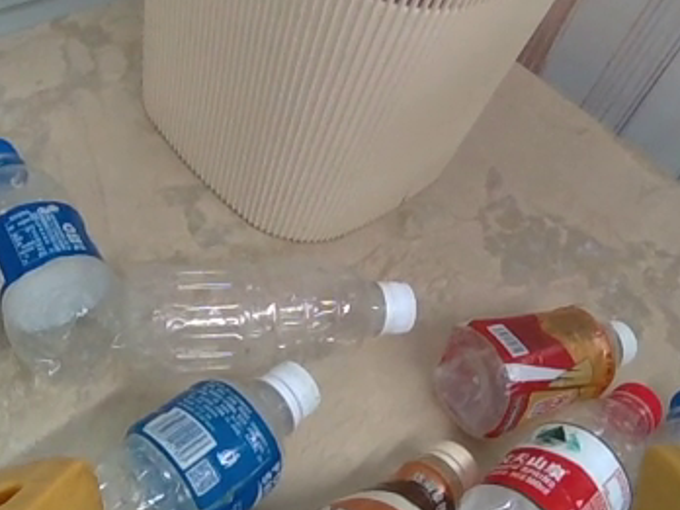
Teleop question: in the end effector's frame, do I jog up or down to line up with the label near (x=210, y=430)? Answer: down
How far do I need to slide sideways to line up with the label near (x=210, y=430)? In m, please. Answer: left by 0.067 meters
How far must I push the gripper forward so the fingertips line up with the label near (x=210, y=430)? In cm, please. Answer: approximately 18.9 centimeters
